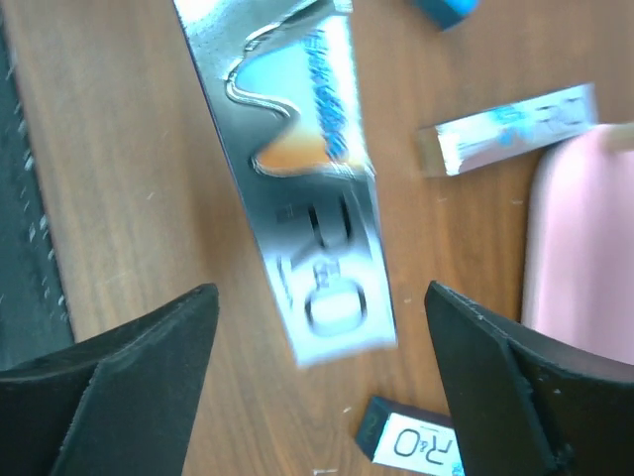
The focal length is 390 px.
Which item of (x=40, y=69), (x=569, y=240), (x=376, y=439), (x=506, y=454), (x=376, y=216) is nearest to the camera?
(x=506, y=454)

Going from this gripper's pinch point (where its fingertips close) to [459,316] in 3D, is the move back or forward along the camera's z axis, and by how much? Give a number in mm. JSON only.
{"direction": "back", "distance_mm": 35}

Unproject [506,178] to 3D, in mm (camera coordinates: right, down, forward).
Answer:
(194, -71, 414)

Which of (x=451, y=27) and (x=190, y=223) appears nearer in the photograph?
(x=190, y=223)

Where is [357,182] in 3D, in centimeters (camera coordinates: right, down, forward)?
(1.2, -2.2, 14.0)

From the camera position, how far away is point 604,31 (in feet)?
1.468

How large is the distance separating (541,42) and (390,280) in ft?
1.012

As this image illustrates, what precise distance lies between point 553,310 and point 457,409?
0.361 meters

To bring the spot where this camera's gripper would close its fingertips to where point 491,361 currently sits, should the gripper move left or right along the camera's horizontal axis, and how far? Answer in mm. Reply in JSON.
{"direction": "right", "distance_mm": 41}

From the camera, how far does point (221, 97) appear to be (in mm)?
119

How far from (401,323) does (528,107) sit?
240mm

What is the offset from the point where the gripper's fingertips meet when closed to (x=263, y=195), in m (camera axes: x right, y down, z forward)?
(-0.020, -0.035, -0.014)

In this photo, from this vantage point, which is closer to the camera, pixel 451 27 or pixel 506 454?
pixel 506 454

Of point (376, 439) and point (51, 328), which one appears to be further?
point (376, 439)

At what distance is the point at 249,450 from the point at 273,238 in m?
0.275

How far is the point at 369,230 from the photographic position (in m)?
0.150

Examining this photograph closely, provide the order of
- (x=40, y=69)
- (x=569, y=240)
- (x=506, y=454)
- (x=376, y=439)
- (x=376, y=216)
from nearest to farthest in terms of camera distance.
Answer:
(x=506, y=454)
(x=376, y=216)
(x=40, y=69)
(x=376, y=439)
(x=569, y=240)

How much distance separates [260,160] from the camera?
5.11 inches

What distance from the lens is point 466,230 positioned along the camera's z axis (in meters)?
0.402

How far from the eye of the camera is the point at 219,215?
1.044 feet

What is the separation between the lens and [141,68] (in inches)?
11.43

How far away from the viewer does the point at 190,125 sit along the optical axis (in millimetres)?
305

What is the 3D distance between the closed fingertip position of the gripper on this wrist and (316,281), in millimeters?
7

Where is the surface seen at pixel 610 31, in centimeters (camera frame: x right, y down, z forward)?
(33.4, -24.9, 45.1)

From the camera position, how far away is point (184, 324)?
0.380ft

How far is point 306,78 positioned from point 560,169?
37.8 cm

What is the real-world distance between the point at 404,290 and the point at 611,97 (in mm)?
352
